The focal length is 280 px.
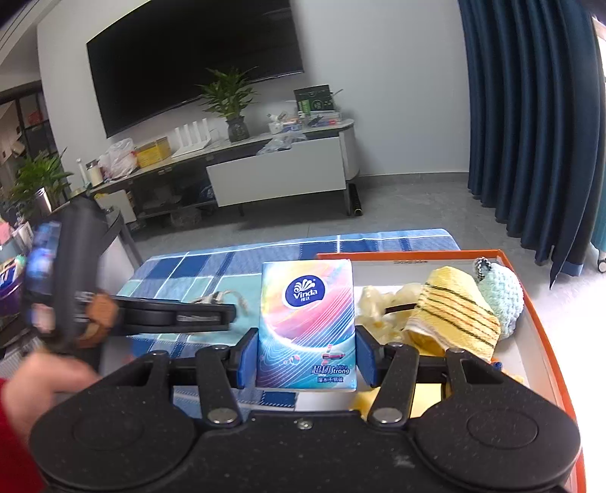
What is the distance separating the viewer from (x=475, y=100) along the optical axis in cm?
104.8

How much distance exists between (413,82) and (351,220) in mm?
867

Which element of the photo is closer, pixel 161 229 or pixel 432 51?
pixel 432 51

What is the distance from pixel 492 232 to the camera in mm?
1054

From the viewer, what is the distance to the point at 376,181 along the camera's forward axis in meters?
1.618

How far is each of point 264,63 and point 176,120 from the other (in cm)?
64.6

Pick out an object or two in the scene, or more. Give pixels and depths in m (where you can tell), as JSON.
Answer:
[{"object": "low TV cabinet", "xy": [277, 178], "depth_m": 1.183}, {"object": "red sleeve", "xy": [16, 445]}, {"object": "colourful tissue pack", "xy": [307, 322], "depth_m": 0.130}, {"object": "orange-rimmed white box", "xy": [545, 341]}, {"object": "yellow striped towel", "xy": [455, 311], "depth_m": 0.192}]

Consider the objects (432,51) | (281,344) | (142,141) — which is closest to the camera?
(281,344)

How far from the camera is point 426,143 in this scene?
4.671 ft

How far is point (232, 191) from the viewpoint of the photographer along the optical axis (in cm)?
123.0

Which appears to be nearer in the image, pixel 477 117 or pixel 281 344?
pixel 281 344

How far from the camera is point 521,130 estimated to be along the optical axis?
0.766 metres

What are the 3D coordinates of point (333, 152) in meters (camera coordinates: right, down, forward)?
(0.115, -0.464, 1.093)

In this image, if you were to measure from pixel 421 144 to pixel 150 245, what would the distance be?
1717 mm

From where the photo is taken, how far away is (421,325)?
0.662 ft

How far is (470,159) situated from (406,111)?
44.5cm

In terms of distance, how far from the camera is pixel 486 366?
71 millimetres

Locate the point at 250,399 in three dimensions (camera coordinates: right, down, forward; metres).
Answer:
(-0.052, 0.127, 0.242)
